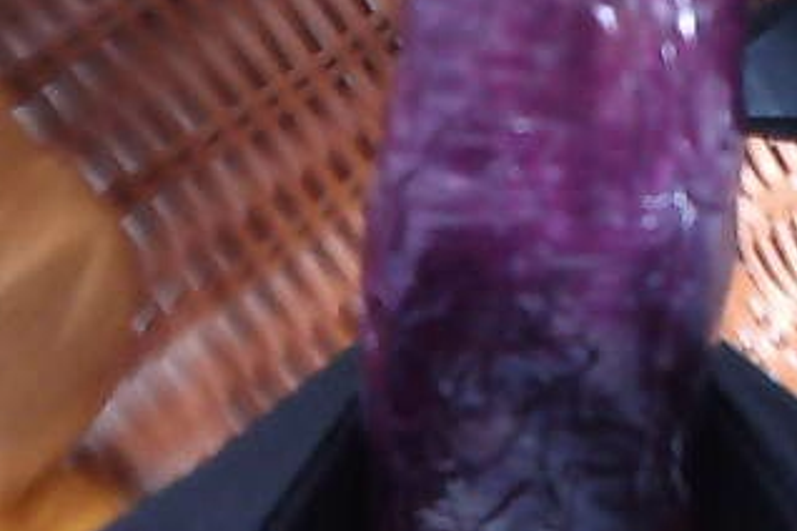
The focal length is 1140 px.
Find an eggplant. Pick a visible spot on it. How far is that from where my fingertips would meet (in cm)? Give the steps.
Where the fingertips would meet: at (536, 361), depth ≈ 13.3 cm
Eggplant: at (555, 186), depth ≈ 9.1 cm
Forward = object depth - fingertip depth = 9.1 - 13.3 = -4.2 cm
Right of the fingertips ≈ 0.1 cm
Down from the fingertips ≈ -2.3 cm
Total distance = sqrt(forward^2 + right^2 + down^2) = sqrt((-4.2)^2 + 0.1^2 + (-2.3)^2) = 4.8 cm
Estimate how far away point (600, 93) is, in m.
0.089
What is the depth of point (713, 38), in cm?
9.2
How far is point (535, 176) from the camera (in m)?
0.090
